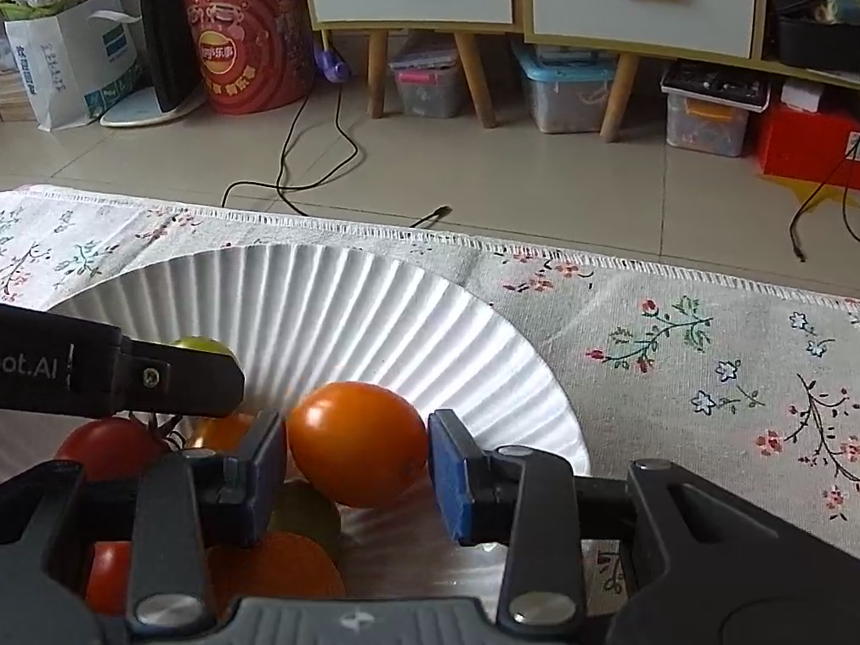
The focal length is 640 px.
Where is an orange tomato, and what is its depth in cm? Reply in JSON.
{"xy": [358, 443], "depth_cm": 13.1}
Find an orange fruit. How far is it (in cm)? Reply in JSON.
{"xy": [275, 564], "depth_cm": 10.3}
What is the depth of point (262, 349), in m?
0.213
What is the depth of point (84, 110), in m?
1.448
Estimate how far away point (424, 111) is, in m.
1.155
